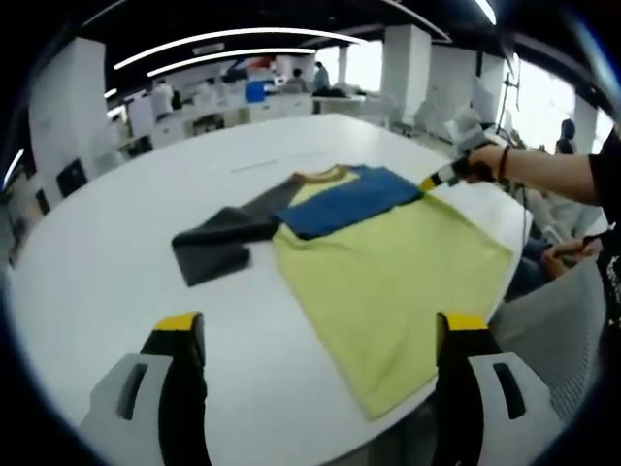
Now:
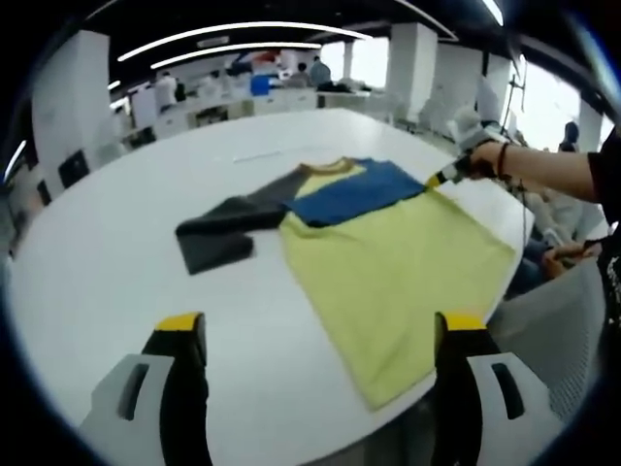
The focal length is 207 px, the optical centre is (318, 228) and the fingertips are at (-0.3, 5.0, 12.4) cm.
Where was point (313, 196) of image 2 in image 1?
[306, 205]
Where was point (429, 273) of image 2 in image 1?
[425, 279]
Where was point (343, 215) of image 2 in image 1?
[336, 224]
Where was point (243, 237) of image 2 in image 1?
[239, 249]
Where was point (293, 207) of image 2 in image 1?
[285, 218]
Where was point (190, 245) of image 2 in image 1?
[187, 256]
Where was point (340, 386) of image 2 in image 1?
[336, 394]
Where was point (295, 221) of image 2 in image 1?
[287, 233]
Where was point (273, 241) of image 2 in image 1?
[267, 252]
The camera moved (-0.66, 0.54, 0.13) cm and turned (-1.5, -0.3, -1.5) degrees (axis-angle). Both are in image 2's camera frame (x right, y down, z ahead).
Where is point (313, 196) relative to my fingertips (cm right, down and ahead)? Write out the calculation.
In image 1: (306, 205)
Lens distortion: small
Without the rotation = (306, 205) rotated by (1.5, 0.3, 1.5) degrees = (308, 199)
Disparity in x = 308 − 313 = -5 px, too small to triangulate
Depth by eye ≈ 34.7 cm
Right of the camera = (x − centre x) × depth ÷ focal length = (313 − 318) × 34.7 ÷ 207 = -0.8 cm
Down from the camera = (y − centre y) × depth ÷ focal length = (196 − 228) × 34.7 ÷ 207 = -5.4 cm
Offset = (right, down, depth) − fingertips = (-0.8, -5.4, 34.7) − (-0.3, 5.0, 12.4) = (-0.5, -10.4, 22.3) cm
If I closed now, would that point be between the fingertips? no
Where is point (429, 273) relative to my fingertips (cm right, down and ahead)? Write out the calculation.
In image 1: (425, 279)
Lens distortion: too large to triangulate
Depth by eye ≈ 24.1 cm
Right of the camera ≈ 14.7 cm
Down from the camera ≈ 5.9 cm
Offset = (right, down, depth) − fingertips = (14.7, 5.9, 24.1) − (-0.3, 5.0, 12.4) = (15.0, 0.9, 11.7) cm
If I closed now, would that point be between the fingertips? no
